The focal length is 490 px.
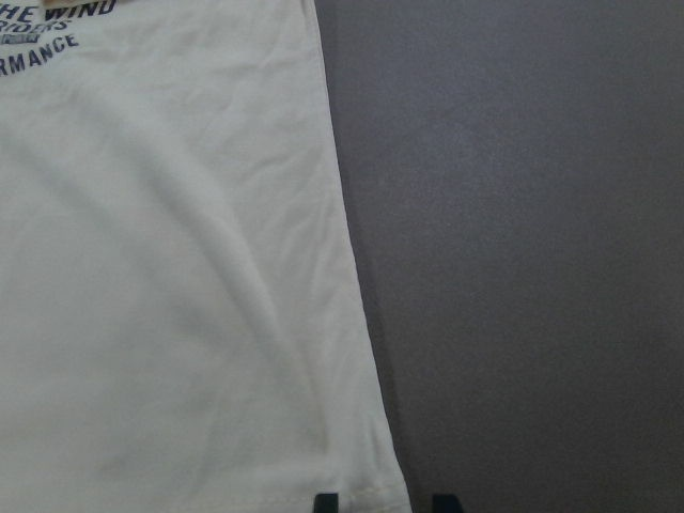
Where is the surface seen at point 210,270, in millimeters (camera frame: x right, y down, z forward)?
(-53, 6, 195)

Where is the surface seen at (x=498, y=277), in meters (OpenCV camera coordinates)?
(0.060, 0.009, 0.190)

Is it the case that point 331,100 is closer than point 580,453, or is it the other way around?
point 580,453

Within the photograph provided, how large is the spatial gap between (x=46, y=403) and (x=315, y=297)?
0.103 meters

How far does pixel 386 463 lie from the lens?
0.524 ft

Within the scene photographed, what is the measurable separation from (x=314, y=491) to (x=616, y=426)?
0.102 meters

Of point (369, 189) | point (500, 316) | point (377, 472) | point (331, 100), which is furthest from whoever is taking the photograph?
point (331, 100)

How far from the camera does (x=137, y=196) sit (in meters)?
0.213

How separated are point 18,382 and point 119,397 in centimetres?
4.0

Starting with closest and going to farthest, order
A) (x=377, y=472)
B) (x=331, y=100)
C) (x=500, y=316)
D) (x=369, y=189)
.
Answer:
1. (x=377, y=472)
2. (x=500, y=316)
3. (x=369, y=189)
4. (x=331, y=100)

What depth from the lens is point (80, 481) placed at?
164mm

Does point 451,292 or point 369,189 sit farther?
point 369,189

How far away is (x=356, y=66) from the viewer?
0.244 m

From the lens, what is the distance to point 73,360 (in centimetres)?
18.3

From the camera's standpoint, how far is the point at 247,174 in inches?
8.50

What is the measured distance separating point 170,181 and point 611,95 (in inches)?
8.01

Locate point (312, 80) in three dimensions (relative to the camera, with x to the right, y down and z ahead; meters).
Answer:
(-0.015, -0.084, 0.239)

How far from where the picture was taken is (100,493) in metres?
0.162

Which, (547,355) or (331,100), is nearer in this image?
(547,355)

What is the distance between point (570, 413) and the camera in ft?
0.548

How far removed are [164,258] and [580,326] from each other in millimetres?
162

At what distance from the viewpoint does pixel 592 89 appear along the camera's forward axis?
0.752 ft
